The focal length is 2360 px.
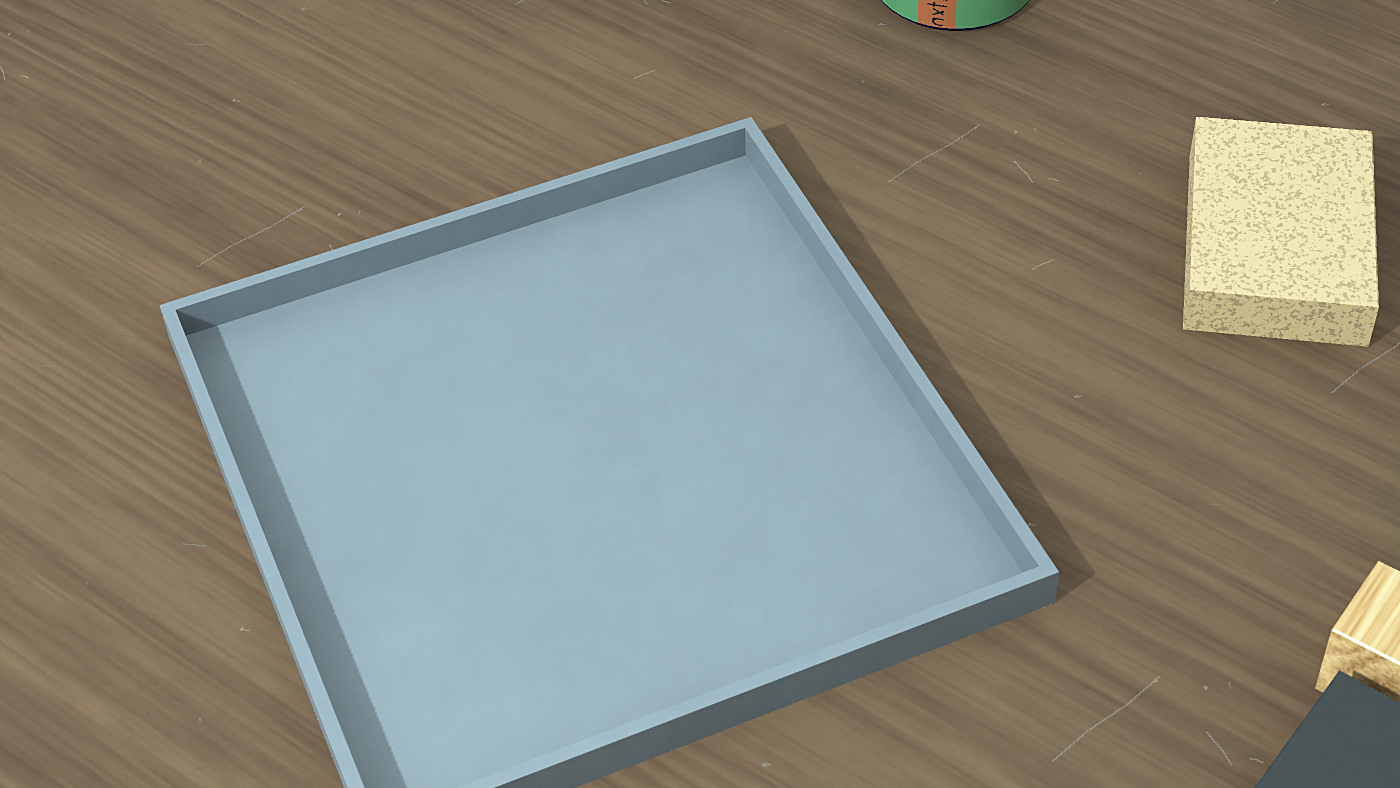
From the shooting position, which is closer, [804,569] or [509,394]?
[804,569]

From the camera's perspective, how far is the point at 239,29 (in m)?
1.219

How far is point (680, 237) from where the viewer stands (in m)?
1.103

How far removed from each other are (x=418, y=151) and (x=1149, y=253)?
1.162ft

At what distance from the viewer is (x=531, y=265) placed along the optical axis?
1.094 m

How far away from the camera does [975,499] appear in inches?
39.06

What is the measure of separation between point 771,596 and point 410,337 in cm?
21.8

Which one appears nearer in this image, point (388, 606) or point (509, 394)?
point (388, 606)

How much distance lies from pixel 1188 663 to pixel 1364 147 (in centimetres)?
29.2

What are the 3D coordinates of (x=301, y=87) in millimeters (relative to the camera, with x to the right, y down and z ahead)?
(-200, -154, 1187)

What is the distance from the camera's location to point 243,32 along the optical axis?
1.217 metres

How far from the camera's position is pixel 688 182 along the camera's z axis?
3.699ft

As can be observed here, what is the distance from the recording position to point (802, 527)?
3.238 feet

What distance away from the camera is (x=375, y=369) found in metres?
1.054

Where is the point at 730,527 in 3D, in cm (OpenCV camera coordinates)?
(1.3, 5.6, 98.8)

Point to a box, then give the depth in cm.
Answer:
[1281,232], 105.8 cm

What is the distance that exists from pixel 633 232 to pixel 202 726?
0.316 metres

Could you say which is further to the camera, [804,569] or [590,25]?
[590,25]
